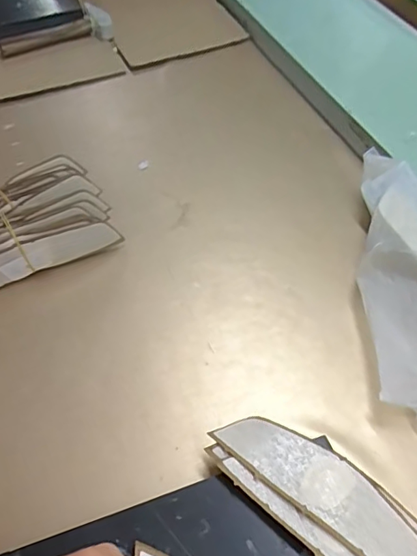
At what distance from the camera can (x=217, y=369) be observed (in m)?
0.470

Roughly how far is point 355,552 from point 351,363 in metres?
0.185

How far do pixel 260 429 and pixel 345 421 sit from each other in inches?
3.47

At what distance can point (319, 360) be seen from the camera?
0.481 metres

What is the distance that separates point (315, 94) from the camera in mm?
776

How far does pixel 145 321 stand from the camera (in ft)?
1.679

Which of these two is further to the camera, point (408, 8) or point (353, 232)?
point (408, 8)

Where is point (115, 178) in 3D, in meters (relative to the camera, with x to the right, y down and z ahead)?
(-0.119, -0.119, 0.651)

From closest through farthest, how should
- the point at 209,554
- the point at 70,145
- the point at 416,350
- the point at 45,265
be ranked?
1. the point at 209,554
2. the point at 416,350
3. the point at 45,265
4. the point at 70,145

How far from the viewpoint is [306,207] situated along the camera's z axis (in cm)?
61.5

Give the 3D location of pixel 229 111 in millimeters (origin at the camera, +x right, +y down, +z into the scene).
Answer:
(27, -233, 784)

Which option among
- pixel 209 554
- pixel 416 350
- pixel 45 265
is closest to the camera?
pixel 209 554

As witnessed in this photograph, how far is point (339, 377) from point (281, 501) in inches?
5.80

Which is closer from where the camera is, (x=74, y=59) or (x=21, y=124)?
(x=21, y=124)

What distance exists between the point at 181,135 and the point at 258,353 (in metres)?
0.378

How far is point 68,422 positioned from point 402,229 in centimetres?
36.9

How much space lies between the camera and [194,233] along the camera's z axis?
1.947 ft

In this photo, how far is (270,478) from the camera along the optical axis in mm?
362

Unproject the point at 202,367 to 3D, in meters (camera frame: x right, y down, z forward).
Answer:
(-0.007, 0.088, 0.472)

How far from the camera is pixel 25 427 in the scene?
42.7 cm

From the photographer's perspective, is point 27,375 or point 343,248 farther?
point 343,248

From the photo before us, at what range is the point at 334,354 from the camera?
485 millimetres

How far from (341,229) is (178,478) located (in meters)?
0.336
